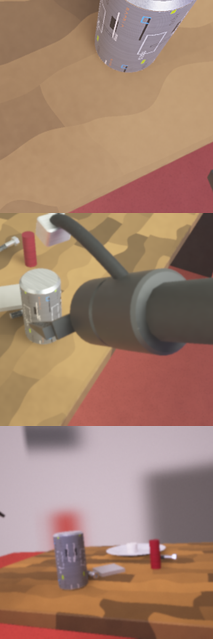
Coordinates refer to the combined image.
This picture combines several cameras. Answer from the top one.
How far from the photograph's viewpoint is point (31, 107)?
0.278 m

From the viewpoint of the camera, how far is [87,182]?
0.881 feet

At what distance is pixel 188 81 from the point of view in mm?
300

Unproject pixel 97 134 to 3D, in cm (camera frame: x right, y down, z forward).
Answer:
(-0.9, 2.7, 27.9)

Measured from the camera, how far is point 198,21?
0.316 metres

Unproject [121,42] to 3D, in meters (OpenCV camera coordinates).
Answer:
(0.011, -0.051, 0.232)

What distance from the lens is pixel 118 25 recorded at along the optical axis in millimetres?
213

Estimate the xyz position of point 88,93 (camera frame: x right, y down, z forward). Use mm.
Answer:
(-18, -13, 287)

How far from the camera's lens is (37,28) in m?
0.297

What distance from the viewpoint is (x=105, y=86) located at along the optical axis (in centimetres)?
29.0

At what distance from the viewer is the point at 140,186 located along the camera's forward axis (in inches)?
42.10

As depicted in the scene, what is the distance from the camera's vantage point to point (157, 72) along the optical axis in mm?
299
